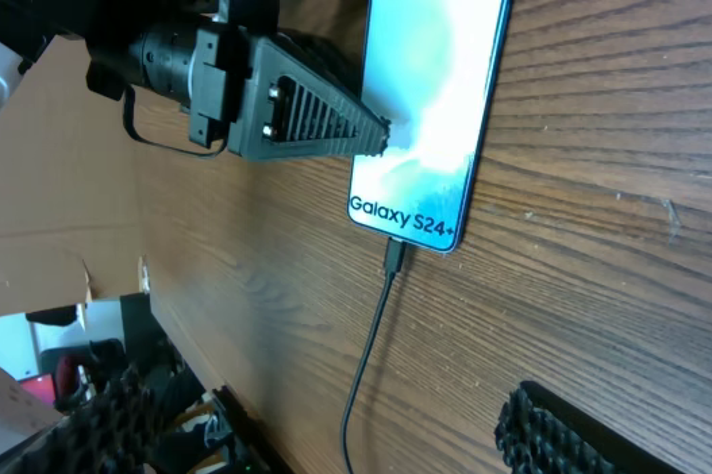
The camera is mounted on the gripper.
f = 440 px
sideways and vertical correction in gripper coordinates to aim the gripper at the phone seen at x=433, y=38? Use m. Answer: 0.049 metres to the right, then 0.073 metres up
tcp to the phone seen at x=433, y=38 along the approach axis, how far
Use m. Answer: 0.188 metres
